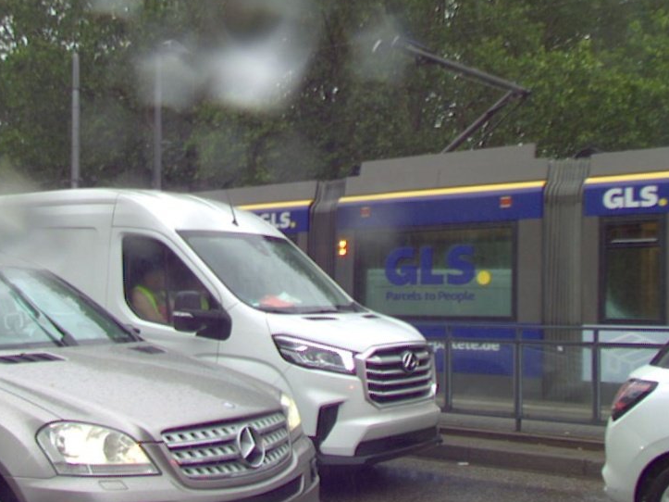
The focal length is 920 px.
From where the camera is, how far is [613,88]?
32.1 m

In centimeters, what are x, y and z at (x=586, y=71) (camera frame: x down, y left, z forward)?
(-543, -767, 3094)

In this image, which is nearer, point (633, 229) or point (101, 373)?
point (101, 373)

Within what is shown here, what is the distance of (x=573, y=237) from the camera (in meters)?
11.9

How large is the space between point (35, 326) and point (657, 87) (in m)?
29.6

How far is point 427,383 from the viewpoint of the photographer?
720cm

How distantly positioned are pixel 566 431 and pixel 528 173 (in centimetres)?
439

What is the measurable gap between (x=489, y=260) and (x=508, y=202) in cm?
75

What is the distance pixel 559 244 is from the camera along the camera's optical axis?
11925 millimetres

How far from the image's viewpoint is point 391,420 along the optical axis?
22.2 feet

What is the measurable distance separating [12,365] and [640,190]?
9149 millimetres

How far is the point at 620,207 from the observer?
11600 millimetres

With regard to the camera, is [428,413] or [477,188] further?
[477,188]

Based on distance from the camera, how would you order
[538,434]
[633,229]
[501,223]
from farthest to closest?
1. [501,223]
2. [633,229]
3. [538,434]

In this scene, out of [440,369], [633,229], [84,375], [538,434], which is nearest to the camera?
[84,375]

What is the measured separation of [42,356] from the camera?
162 inches

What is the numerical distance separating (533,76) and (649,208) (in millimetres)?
21713

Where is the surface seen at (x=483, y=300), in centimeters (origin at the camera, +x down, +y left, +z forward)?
(62, -185, 1237)

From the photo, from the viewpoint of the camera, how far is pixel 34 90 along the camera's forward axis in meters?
39.9

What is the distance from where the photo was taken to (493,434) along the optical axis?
9.01 metres

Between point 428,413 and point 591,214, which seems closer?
point 428,413

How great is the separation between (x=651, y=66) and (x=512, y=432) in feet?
89.0

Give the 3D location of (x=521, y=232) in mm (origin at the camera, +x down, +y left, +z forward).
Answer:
(-217, -2282, 12252)
